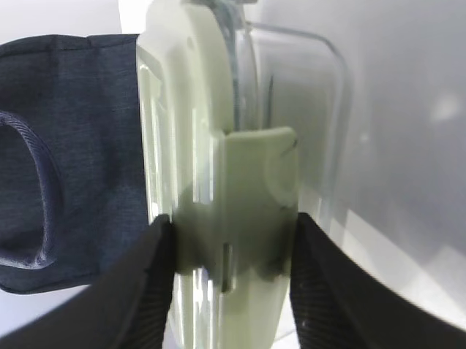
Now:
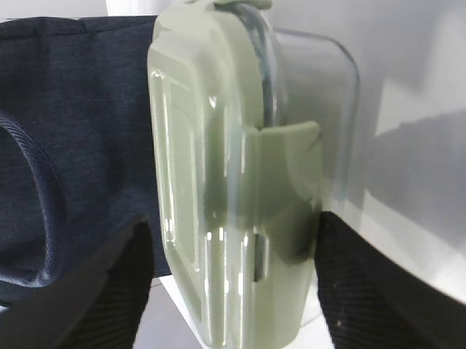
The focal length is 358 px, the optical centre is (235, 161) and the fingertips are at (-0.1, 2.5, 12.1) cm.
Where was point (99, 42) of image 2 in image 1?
[102, 56]
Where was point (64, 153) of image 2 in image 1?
[66, 153]
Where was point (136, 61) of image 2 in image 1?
[134, 73]
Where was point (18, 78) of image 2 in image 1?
[30, 86]
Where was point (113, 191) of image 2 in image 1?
[110, 188]
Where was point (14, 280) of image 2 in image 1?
[16, 262]
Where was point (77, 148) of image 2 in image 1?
[79, 148]
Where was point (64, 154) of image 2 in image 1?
[66, 153]
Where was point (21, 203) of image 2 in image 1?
[27, 196]
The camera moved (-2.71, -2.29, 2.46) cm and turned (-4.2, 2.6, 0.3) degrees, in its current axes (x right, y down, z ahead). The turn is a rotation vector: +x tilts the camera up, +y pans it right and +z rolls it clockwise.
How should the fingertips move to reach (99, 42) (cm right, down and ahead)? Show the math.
Match in image 1: (102, 56)
Lens distortion: small
With the camera's turn undone = (102, 56) rotated by (4.2, -2.6, -0.3) degrees = (79, 25)
Disparity in x = 79 - 99 = -20 px
Pixels from centre = 79 - 235 = -156 px
Depth = (focal length * move right - pixels from centre * move ahead) / disparity = (358 * (-2.71) - (-156) * 2.46) / (-20) = (-970.18 - (-383.76)) / (-20) = -586.42 / (-20) = 29.3 cm
Right of the camera: about -11.0 cm
Down from the camera: about -9.6 cm
From the fingertips = (right, down, depth) - fingertips = (-11.0, -9.6, 29.3) - (-0.1, 2.5, 12.1) = (-10.9, -12.1, 17.2) cm
Between the fingers? no
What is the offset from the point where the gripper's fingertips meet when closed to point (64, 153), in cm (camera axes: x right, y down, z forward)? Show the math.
Match in image 1: (66, 153)
Lens distortion: small
With the camera's turn undone = (66, 153) rotated by (4.2, -2.6, -0.3) degrees = (45, 127)
Disparity in y = 127 - 153 = -26 px
Pixels from centre = 127 - 161 = -34 px
Depth = (focal length * move down - pixels from centre * move ahead) / disparity = (358 * (-2.29) - (-34) * 2.46) / (-26) = (-819.82 - (-83.64)) / (-26) = -736.18 / (-26) = 28.3 cm
Right of the camera = (x - centre x) * depth / focal length = (64 - 235) * 28.3 / 358 = -13.5 cm
Down from the camera = (y - centre y) * depth / focal length = (153 - 161) * 28.3 / 358 = -0.6 cm
From the fingertips = (right, down, depth) - fingertips = (-13.5, -0.6, 28.3) - (-0.1, 2.5, 12.1) = (-13.4, -3.1, 16.2) cm
Between the fingers? no
